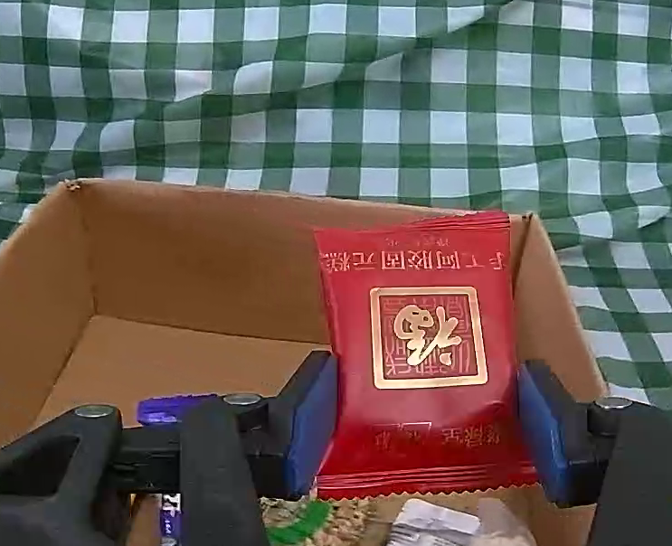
**Question:** What's the camera depth reading for the surface at (354, 220)? Reply in plain English.
**Answer:** The camera is 37.2 cm from the surface at (354, 220).

**Question:** Determine the distance from the surface at (83, 380) to the surface at (243, 417). Reply in plain English.
**Answer:** 31.8 cm

**Question:** Could you check which is nearer to the camera, the surface at (104, 326) or the surface at (243, 417)? Reply in plain English.
**Answer:** The surface at (243, 417), I think.

**Question:** Which object, the surface at (345, 310) or the surface at (461, 1), has more distance to the camera? Reply in plain English.
**Answer:** The surface at (461, 1) sits farther back.

**Question:** Less than 20 cm between the lens and the surface at (83, 380)? True or false?
**Answer:** False.

**Question:** Given 20 cm, is the surface at (380, 541) nearer the camera than that? True or false?
**Answer:** False.

**Question:** How far do you reckon the surface at (345, 310) is from the surface at (354, 220)? Reply in plain English.
**Answer:** I get 22.7 cm.

